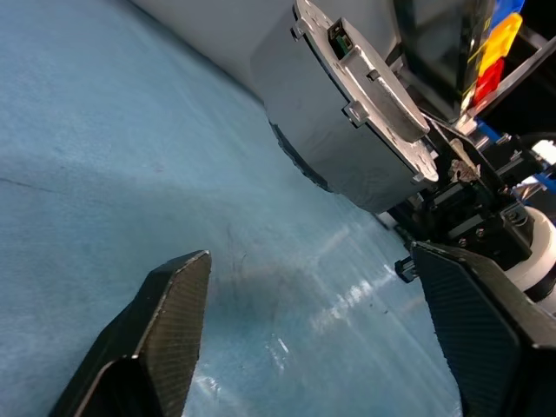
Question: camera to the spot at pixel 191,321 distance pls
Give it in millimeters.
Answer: It's 88 millimeters away.

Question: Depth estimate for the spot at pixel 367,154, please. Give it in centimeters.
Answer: It's about 10.6 centimeters away.

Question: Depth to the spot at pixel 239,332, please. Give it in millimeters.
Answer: 170 millimeters.

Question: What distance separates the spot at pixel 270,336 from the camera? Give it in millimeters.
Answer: Looks like 188 millimeters.

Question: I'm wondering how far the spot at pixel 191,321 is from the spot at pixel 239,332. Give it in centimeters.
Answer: Around 8.8 centimeters.

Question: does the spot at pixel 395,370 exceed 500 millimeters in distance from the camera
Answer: no

